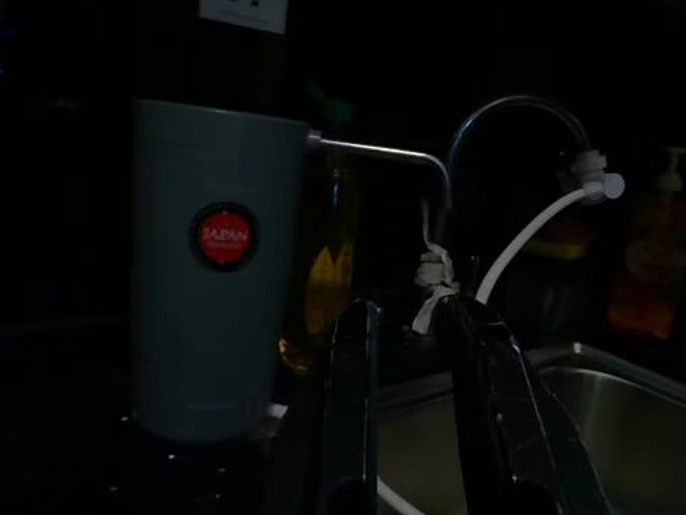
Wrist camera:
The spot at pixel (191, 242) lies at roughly 358 mm from the camera.
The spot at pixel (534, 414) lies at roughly 71 mm from the camera.
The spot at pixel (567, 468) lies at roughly 64 mm from the camera.
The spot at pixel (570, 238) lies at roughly 717 mm from the camera.
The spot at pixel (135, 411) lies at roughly 408 mm from the camera.
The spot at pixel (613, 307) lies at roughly 757 mm from the camera.
